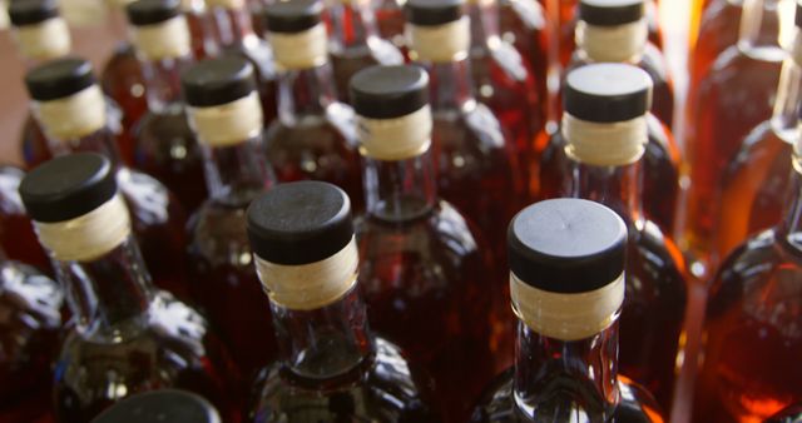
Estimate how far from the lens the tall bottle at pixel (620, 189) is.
45.7 centimetres.
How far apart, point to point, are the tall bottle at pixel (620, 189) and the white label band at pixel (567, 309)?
10.7 centimetres.
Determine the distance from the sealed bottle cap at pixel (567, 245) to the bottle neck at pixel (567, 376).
5.7 centimetres.
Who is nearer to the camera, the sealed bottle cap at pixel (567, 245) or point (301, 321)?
The sealed bottle cap at pixel (567, 245).
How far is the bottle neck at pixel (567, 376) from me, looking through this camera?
39.6 centimetres.
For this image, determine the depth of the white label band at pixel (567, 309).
36.3 centimetres.
